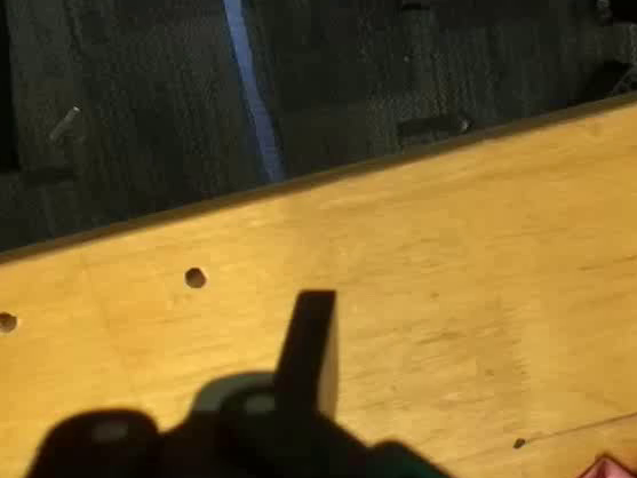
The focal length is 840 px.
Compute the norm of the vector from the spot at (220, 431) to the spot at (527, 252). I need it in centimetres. 26.0 cm
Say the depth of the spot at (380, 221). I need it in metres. 0.348 m
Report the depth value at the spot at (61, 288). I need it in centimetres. 35.9 cm
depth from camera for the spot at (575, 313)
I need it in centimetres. 36.2 cm
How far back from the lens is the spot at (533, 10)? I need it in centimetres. 118.3 cm
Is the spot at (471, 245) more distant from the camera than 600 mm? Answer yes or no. no
